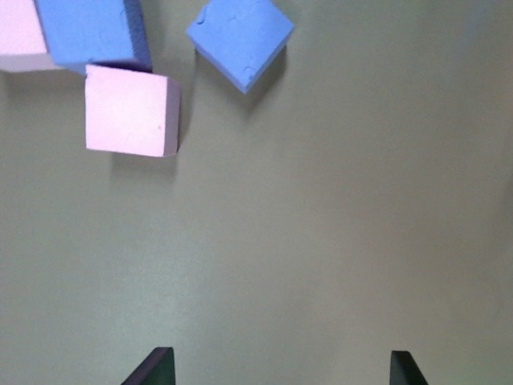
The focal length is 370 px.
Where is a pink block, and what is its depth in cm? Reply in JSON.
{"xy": [131, 104], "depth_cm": 28.7}
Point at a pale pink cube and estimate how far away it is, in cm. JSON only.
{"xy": [24, 52], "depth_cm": 27.2}
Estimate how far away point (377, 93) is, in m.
0.369
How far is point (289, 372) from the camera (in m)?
0.442
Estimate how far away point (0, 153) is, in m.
0.336
